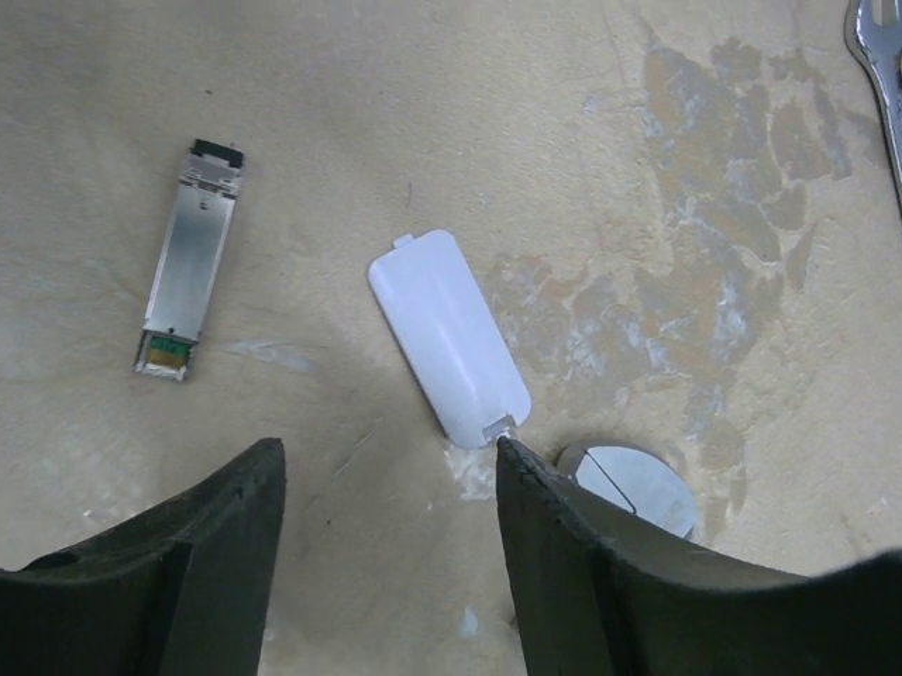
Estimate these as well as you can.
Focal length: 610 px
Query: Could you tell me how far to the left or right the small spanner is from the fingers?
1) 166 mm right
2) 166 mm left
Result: 1
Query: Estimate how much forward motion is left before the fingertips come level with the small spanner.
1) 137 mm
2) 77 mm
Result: 1
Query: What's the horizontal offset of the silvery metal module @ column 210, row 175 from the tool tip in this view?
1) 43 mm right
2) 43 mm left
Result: 2
